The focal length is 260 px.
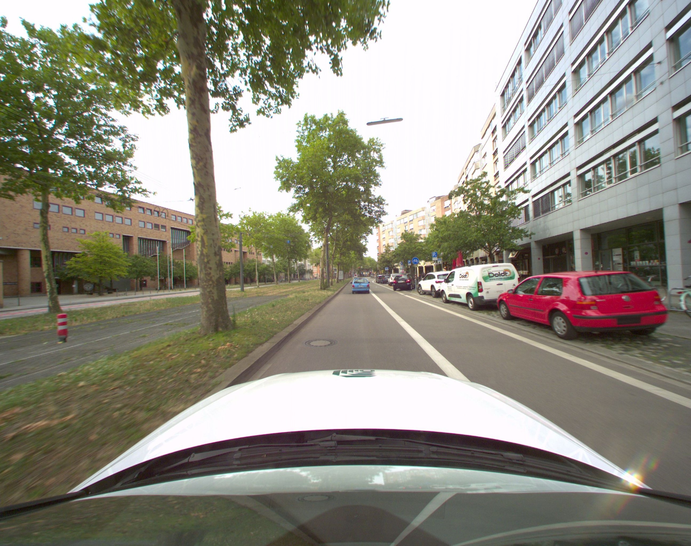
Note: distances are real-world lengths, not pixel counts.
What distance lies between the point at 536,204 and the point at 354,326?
73.9 feet

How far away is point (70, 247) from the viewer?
1863 inches

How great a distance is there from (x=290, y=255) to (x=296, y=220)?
9680mm

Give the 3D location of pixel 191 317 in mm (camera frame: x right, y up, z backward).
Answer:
(-7179, -2046, -11691)

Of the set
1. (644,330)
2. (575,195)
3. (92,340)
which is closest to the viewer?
(644,330)

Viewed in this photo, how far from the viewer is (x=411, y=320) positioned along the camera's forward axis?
843 cm

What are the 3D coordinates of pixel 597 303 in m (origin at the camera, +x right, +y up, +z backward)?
(4.95, -0.63, -5.17)

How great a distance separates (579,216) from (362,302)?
1465 centimetres

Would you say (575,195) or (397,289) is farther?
(397,289)

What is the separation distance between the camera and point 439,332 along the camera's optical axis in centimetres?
649

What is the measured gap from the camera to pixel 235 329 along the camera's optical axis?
6.14 metres

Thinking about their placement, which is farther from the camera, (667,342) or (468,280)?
(468,280)

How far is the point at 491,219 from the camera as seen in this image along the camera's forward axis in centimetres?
1959

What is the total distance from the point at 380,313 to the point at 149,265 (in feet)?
179

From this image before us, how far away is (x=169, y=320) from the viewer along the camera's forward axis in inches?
440

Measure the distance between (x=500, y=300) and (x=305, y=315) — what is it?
6.57 metres

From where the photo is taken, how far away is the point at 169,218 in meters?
67.3

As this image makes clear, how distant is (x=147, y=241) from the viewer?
62543 millimetres

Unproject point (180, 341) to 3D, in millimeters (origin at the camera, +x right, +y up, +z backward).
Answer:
(-3490, -1424, -5328)

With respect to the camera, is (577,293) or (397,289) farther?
(397,289)

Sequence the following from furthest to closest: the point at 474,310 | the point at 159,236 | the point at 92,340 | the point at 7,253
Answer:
the point at 159,236
the point at 7,253
the point at 474,310
the point at 92,340

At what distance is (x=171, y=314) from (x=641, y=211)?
23.0m

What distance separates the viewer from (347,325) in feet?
25.7
